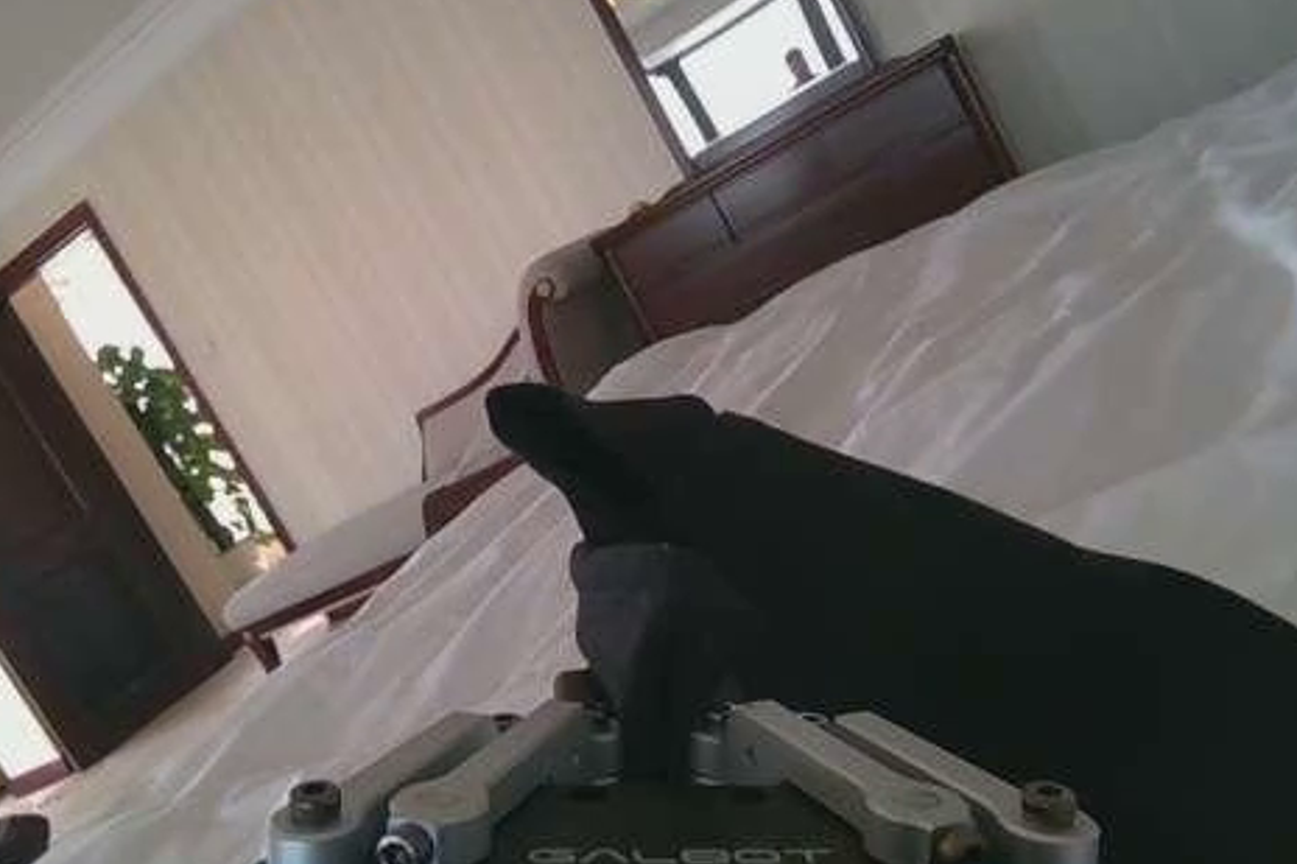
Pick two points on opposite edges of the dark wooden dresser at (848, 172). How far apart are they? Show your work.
Real size ≈ 110.4 cm
Edges: (621, 286), (986, 104)
Apparent size = √((986 - 621)² + (286 - 104)²) = 408 px
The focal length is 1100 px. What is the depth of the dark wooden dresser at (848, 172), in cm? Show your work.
Distance from the camera = focal length × real size / apparent size = 1100 × 110.4 / 408 = 297.6 cm
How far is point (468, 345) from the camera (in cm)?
398.3
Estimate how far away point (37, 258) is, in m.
4.491
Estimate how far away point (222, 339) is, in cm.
433.1
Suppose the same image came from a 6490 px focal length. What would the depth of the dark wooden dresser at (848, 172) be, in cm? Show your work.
Distance from the camera = focal length × real size / apparent size = 6490 × 110.4 / 408 = 1756.1 cm
